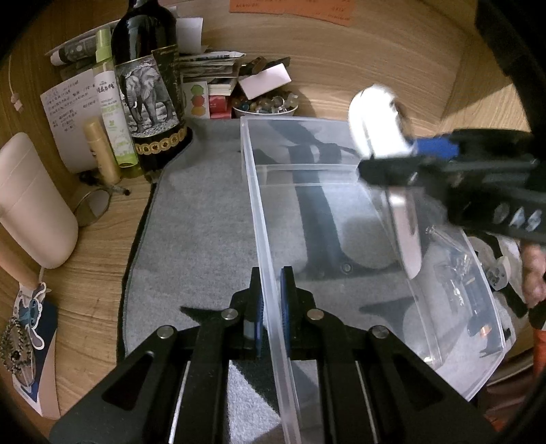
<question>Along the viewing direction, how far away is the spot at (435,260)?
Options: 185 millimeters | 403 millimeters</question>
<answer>185 millimeters</answer>
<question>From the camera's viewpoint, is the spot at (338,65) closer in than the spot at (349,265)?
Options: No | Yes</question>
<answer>No</answer>
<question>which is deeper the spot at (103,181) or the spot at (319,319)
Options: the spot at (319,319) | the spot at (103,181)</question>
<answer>the spot at (103,181)</answer>
